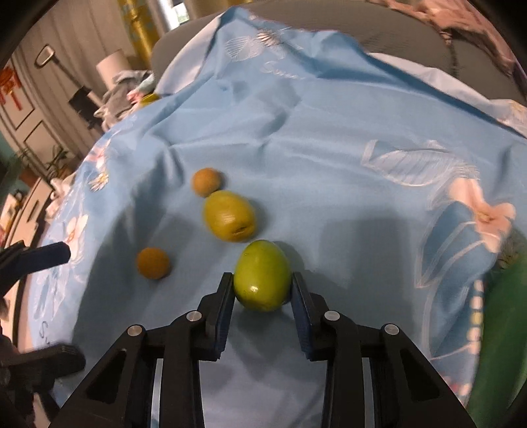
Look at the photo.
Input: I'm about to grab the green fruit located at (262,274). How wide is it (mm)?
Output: 31 mm wide.
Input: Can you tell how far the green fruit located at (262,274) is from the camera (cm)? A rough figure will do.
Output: That's 10 cm.
